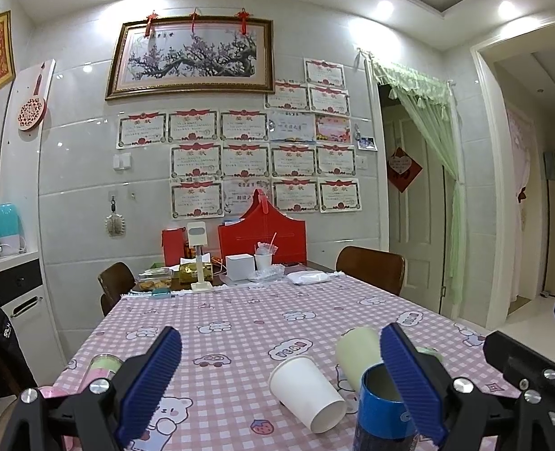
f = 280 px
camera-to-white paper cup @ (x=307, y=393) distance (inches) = 11
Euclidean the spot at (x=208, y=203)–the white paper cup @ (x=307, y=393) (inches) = 49
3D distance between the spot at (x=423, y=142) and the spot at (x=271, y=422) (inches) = 98
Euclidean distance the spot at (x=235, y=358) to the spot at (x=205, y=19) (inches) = 71
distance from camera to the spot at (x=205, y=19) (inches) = 52
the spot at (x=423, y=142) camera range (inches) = 84
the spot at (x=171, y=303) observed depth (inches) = 30
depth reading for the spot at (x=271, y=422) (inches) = 11
